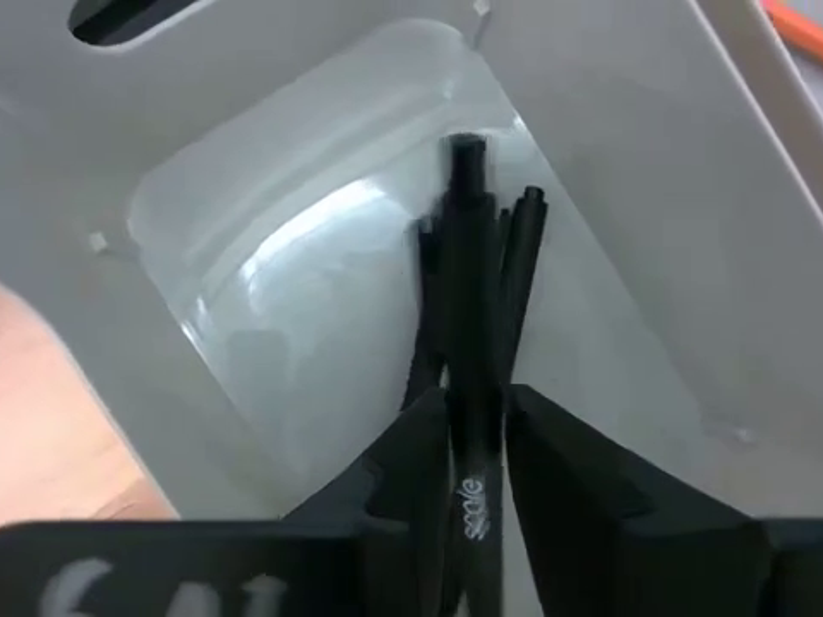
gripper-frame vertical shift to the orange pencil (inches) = up by 3.2
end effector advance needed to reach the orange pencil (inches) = 3.9
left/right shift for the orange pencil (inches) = right by 4.4
